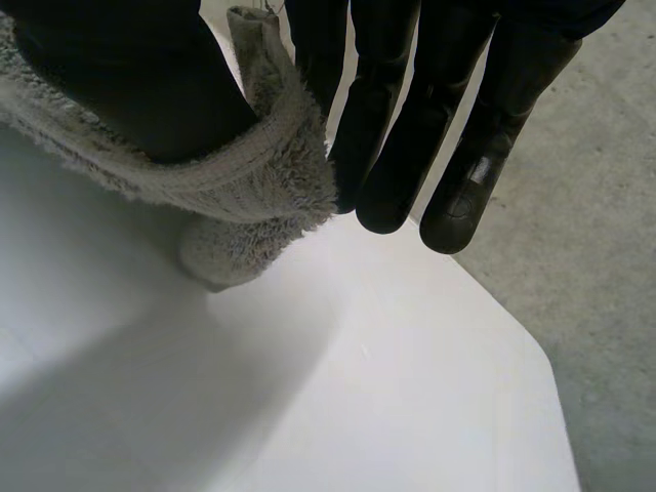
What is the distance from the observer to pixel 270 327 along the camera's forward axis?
0.871 ft

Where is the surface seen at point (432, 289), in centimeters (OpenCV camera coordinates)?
(13.0, 5.7, 48.7)

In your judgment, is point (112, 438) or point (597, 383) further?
point (597, 383)

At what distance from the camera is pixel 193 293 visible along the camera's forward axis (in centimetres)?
24.5

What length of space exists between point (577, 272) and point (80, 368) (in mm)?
632

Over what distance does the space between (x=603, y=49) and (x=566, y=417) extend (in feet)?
1.83

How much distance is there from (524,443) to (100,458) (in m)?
0.38

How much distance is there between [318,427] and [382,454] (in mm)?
53

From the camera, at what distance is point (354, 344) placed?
12.20 inches

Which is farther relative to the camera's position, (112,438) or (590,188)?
(590,188)

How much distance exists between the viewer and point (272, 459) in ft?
0.68

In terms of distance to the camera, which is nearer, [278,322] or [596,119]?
[278,322]

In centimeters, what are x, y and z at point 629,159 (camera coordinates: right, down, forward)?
(40.0, -10.9, 52.3)

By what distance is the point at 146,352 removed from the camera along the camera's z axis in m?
0.20

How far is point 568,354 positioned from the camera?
62.8 cm

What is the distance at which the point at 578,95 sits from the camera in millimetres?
522

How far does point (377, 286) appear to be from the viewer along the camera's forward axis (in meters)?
0.40
